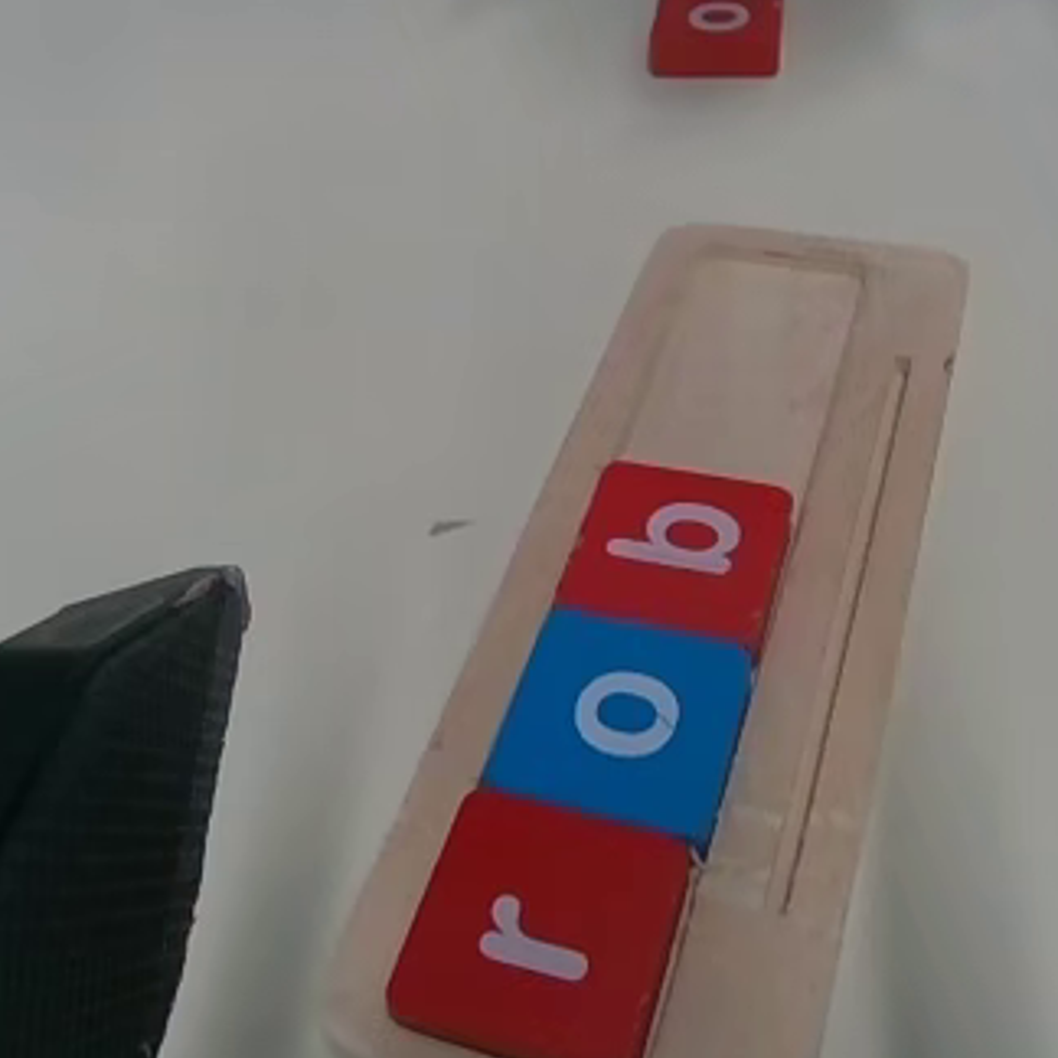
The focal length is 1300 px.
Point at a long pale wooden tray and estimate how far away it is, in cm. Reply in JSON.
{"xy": [772, 357], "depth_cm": 20.0}
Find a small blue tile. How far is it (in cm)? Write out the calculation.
Position in the image: (622, 729)
Endpoints: (518, 686), (733, 751)
Span in pixels = √((733 − 518)² + (751 − 686)²) = 225 px
Real span ≈ 2.6 cm
Distance from the camera = focal length × real span ÷ span in pixels = 1300 × 2.6 ÷ 225 = 15.0 cm
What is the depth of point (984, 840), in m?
0.161
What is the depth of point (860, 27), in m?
0.296
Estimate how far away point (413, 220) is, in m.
0.258
